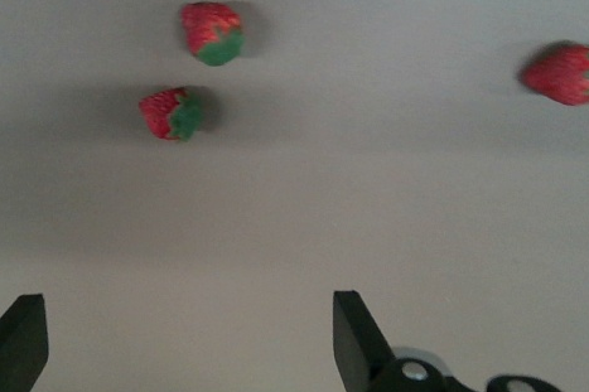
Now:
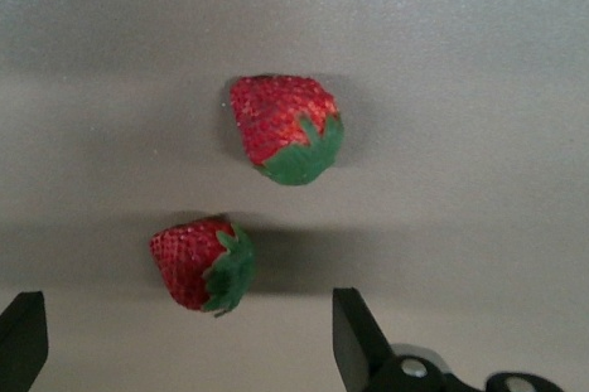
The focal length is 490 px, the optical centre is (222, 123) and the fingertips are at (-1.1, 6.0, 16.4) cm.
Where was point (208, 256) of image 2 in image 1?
[170, 107]
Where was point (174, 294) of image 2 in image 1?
[152, 130]
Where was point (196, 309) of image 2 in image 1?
[164, 137]
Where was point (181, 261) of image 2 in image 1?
[155, 111]
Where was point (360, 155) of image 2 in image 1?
[259, 51]
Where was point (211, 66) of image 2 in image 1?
out of view
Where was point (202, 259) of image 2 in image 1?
[167, 109]
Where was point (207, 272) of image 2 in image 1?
[169, 116]
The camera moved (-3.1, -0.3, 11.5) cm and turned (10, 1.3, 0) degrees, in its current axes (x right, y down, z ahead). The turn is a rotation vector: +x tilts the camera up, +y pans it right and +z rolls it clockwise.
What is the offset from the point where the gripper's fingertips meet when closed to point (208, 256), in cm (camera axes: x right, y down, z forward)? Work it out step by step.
Match in image 1: (170, 107)
Lens distortion: small
Without the rotation = (170, 107) rotated by (-10, -1.3, 0) degrees = (158, 193)
Parallax in y = 193 - 256 = -63 px
Pixels from centre = 193 - 123 = 70 px
Depth = (focal length * move down - pixels from centre * move ahead) / parallax = (490 * (-0.3) - 70 * 11.5) / (-63) = (-147 - 805) / (-63) = -952 / (-63) = 15.1 cm
Right of the camera = (x - centre x) * depth / focal length = (208 - 222) * 15.1 / 490 = -0.4 cm
Down from the camera = (y - centre y) * depth / focal length = (256 - 123) * 15.1 / 490 = 4.1 cm
Offset = (right, down, depth) - fingertips = (-0.4, 4.1, 15.1) - (-1.1, 6.0, 16.4) = (0.7, -1.9, -1.3) cm
Would closing now pinch that exact spot? no
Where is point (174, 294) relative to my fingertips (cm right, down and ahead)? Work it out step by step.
Match in image 1: (152, 130)
Lens distortion: small
Without the rotation = (152, 130) rotated by (-10, -1.3, 0) degrees = (139, 217)
Parallax in y = 217 - 294 = -77 px
Pixels from centre = 217 - 123 = 94 px
Depth = (focal length * move down - pixels from centre * move ahead) / parallax = (490 * (-0.3) - 94 * 11.5) / (-77) = (-147 - 1081) / (-77) = -1228 / (-77) = 15.9 cm
Right of the camera = (x - centre x) * depth / focal length = (174 - 222) * 15.9 / 490 = -1.6 cm
Down from the camera = (y - centre y) * depth / focal length = (294 - 123) * 15.9 / 490 = 5.5 cm
Offset = (right, down, depth) - fingertips = (-1.6, 5.5, 15.9) - (-1.1, 6.0, 16.4) = (-0.5, -0.5, -0.5) cm
Would closing now pinch that exact spot? yes
